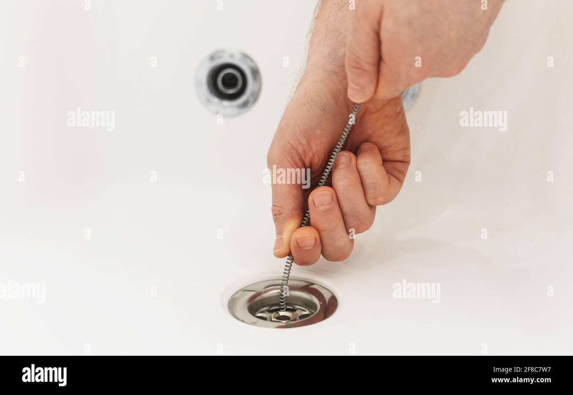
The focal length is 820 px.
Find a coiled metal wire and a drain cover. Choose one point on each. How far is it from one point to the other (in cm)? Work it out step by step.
Coiled metal wire: pixel (320, 184), depth ≈ 59.2 cm
Drain cover: pixel (297, 303), depth ≈ 55.9 cm
Gap in the image plane ≈ 8.4 cm
Depth gap = 59.2 - 55.9 = 3.3 cm
Straight-line distance = √(gap in the image plane² + depth gap²) = √(8.4² + 3.3²) = 9.0 cm
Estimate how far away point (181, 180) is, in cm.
67.0
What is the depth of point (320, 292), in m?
0.559
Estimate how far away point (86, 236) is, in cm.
61.1
